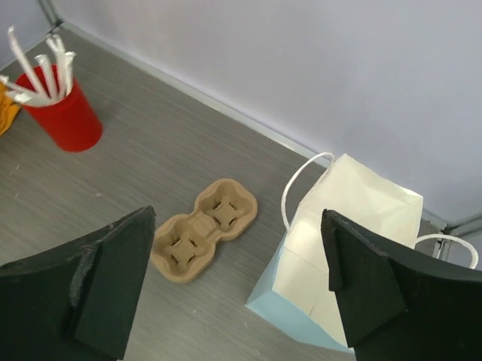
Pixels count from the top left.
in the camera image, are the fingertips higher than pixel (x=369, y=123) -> No.
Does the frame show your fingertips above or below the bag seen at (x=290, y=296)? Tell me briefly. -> The fingertips appear above the bag seen at (x=290, y=296) in the frame.
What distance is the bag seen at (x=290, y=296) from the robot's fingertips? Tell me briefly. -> I estimate 186 mm.
